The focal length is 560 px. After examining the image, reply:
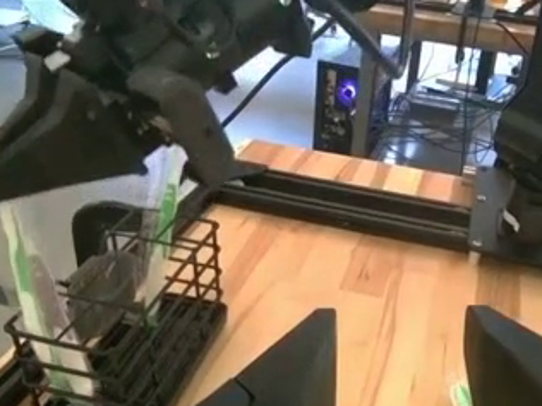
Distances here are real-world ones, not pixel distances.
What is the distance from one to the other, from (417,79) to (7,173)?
2.851m

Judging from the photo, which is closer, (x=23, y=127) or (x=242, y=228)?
(x=23, y=127)

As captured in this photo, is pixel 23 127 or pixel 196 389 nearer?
pixel 23 127

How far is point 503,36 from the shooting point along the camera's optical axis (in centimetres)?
160.6

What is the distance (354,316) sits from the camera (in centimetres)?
49.8

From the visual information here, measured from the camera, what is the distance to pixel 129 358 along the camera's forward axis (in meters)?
0.438

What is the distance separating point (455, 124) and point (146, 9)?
8.155ft

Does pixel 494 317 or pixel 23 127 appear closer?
pixel 494 317

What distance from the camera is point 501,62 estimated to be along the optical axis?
123.63 inches

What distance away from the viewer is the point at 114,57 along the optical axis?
0.957 ft

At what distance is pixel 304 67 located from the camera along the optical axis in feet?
12.227

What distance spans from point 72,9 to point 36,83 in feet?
0.153

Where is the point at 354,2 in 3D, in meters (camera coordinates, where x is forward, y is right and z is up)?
(0.338, 0.051, 0.122)

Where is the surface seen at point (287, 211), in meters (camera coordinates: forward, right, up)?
(0.648, 0.021, -0.010)

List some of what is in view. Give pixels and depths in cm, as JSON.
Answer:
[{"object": "toothbrushing station", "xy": [120, 343], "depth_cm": 43.5}]

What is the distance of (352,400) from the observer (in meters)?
0.416

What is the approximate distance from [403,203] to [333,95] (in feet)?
6.000

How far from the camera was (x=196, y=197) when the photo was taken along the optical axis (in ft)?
2.136
